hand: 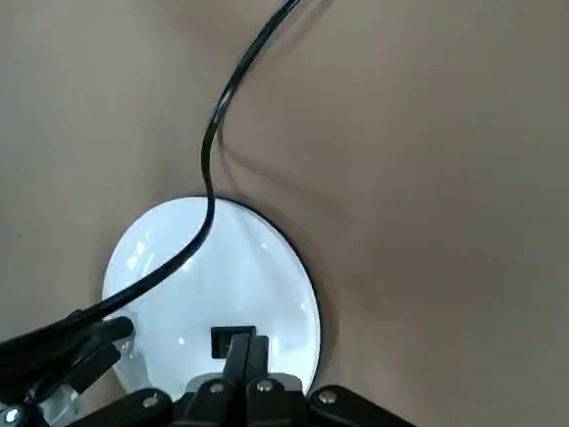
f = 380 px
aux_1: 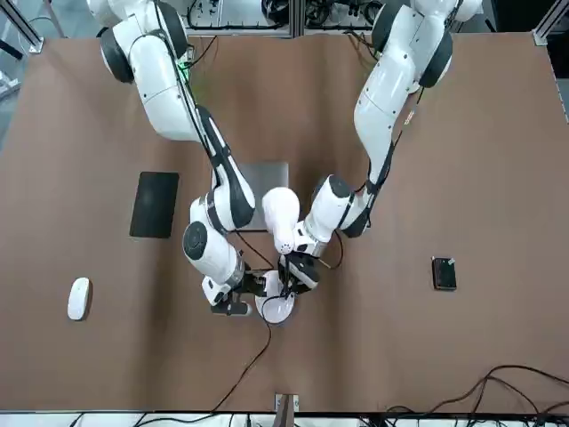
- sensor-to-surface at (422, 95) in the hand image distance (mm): 184
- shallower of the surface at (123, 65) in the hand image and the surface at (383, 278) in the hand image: surface at (383, 278) in the hand image
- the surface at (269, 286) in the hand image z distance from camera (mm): 197
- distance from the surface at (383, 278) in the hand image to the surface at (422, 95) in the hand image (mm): 91
